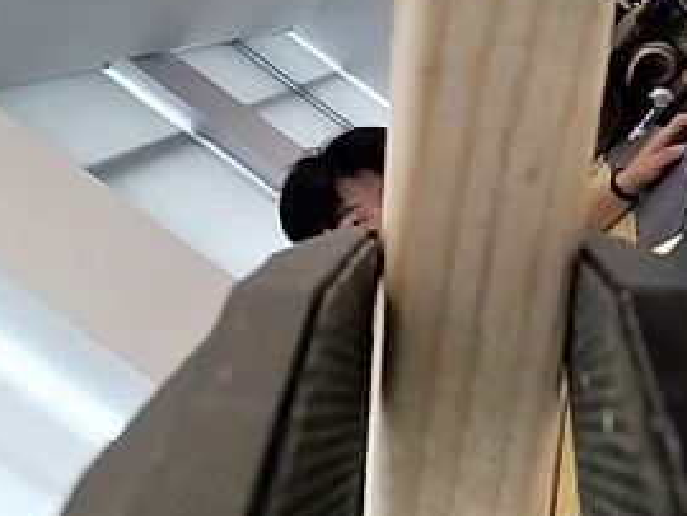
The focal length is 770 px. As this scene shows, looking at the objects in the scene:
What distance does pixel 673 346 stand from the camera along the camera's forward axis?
0.07 metres

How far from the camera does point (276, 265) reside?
0.09 metres

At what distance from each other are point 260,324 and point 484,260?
2.8 cm

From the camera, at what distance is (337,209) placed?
42.37 inches

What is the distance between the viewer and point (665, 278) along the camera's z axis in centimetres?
8.0

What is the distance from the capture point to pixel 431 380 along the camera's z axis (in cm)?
9.7

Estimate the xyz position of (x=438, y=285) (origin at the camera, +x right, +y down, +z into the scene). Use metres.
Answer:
(0.012, 0.003, 0.092)

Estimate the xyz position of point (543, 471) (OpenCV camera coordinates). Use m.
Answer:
(0.026, 0.028, 0.100)

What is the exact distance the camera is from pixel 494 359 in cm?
9.5

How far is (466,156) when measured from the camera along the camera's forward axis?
0.284 feet

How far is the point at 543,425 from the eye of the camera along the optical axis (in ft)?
0.32

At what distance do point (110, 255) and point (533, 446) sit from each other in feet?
6.00

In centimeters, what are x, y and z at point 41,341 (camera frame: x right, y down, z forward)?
(-59.0, 16.5, 167.8)

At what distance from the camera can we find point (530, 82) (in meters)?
0.08
